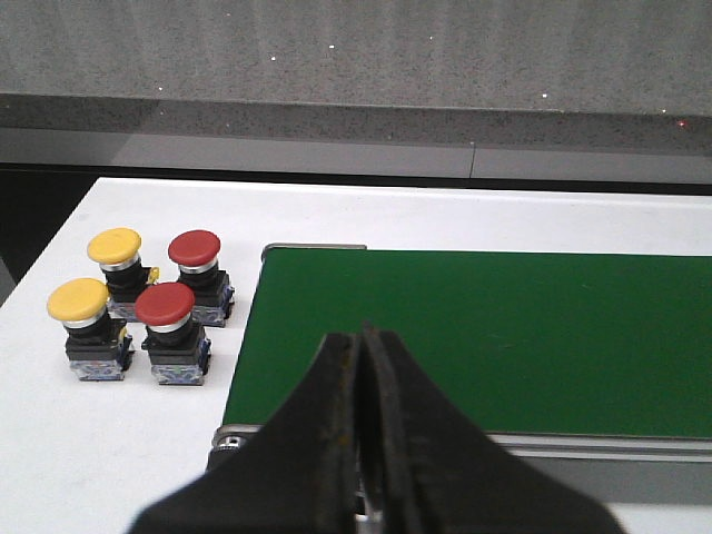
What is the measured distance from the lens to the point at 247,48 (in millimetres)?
654

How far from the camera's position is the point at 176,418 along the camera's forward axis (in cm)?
37.9

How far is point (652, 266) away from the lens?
1.298ft

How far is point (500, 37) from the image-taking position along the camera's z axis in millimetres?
683

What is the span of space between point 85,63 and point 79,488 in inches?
18.40

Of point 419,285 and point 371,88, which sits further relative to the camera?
point 371,88

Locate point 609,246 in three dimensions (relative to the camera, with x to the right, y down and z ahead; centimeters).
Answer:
(23.8, 0.4, 51.9)

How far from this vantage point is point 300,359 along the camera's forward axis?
0.34m

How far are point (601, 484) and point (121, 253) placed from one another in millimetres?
353

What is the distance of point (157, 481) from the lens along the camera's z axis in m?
0.35

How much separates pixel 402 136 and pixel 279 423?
504 millimetres

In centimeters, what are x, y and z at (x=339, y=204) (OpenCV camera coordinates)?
(-1.8, -4.0, 57.5)

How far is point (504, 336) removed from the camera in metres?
0.35

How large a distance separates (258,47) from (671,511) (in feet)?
1.96

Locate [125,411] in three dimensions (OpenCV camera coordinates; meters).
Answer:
(-0.162, 0.118, 0.384)

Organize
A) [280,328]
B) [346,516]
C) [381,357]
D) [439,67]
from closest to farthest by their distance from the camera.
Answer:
1. [346,516]
2. [381,357]
3. [280,328]
4. [439,67]

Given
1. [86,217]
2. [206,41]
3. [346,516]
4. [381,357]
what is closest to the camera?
[346,516]

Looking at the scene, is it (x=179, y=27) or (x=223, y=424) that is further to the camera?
(x=179, y=27)

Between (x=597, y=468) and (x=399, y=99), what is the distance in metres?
0.37

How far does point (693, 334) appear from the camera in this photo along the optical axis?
1.139 feet

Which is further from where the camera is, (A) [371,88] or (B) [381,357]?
(A) [371,88]

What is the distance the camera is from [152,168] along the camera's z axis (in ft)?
2.02

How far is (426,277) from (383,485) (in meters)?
0.31
